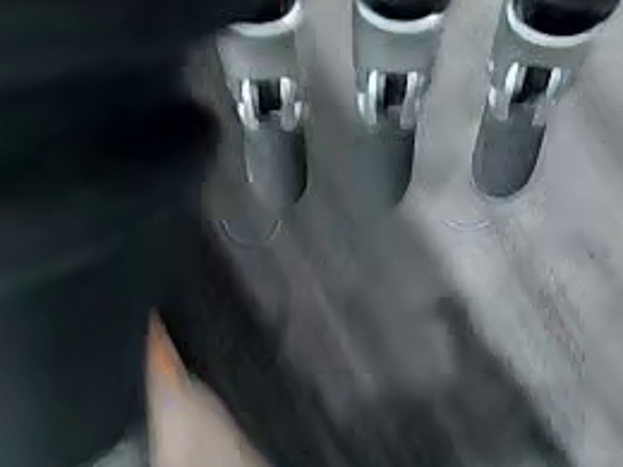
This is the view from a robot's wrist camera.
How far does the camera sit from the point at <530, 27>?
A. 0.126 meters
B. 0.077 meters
A
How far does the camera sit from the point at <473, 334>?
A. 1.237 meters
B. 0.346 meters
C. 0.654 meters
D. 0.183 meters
C
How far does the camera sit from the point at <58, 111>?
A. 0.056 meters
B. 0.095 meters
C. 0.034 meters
A
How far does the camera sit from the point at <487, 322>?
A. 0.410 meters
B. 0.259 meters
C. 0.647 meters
C
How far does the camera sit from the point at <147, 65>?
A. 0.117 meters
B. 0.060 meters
B
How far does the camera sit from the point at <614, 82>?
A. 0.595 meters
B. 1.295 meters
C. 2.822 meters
A
